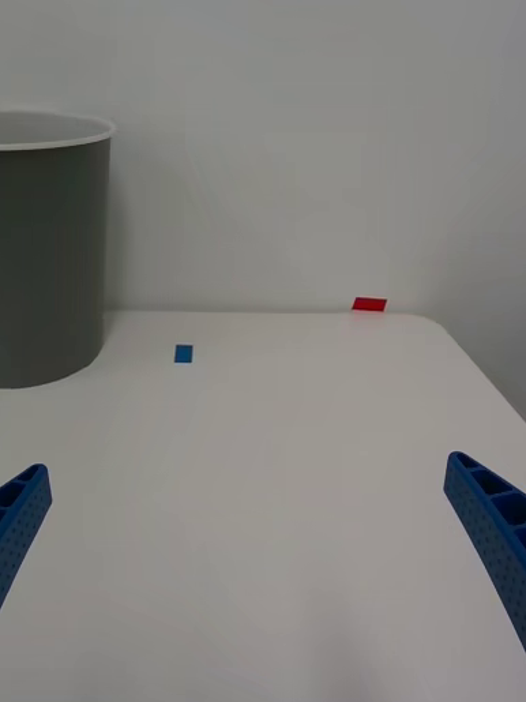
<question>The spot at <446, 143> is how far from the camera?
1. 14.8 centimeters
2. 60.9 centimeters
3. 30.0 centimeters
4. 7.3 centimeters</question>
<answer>2. 60.9 centimeters</answer>
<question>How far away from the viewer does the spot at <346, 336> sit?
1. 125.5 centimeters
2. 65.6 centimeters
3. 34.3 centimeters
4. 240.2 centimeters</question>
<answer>2. 65.6 centimeters</answer>
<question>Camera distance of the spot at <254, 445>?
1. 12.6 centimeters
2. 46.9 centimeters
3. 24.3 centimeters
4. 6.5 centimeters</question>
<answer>2. 46.9 centimeters</answer>
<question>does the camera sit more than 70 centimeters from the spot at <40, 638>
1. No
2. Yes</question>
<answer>1. No</answer>
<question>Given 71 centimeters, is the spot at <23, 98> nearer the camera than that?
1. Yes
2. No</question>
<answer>1. Yes</answer>
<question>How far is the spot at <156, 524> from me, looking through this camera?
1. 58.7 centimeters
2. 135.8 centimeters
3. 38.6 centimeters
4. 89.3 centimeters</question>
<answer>3. 38.6 centimeters</answer>
